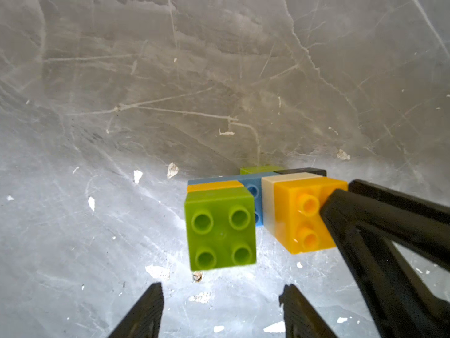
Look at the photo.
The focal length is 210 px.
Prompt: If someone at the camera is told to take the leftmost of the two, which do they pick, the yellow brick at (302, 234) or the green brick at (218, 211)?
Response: the green brick

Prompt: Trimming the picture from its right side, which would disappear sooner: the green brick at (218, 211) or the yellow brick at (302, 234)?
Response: the yellow brick

